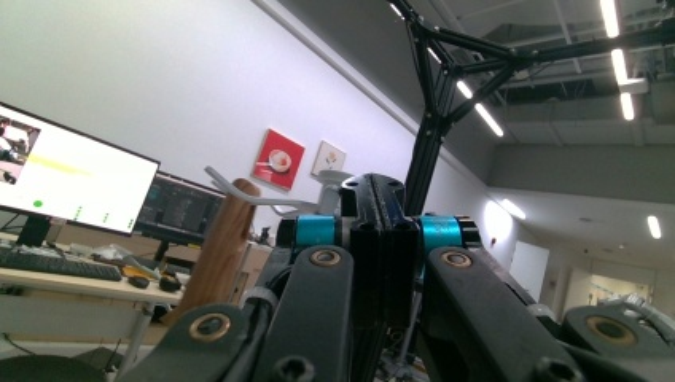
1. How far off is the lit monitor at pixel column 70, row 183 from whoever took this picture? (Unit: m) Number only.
1.39
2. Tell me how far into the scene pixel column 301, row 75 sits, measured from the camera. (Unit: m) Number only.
3.54
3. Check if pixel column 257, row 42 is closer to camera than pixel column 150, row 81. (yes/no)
no
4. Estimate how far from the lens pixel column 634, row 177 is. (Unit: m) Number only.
4.80
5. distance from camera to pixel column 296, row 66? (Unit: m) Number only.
3.49
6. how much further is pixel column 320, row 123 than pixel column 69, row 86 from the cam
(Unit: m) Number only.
1.40
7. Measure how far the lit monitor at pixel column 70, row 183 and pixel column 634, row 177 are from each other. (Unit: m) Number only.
6.25
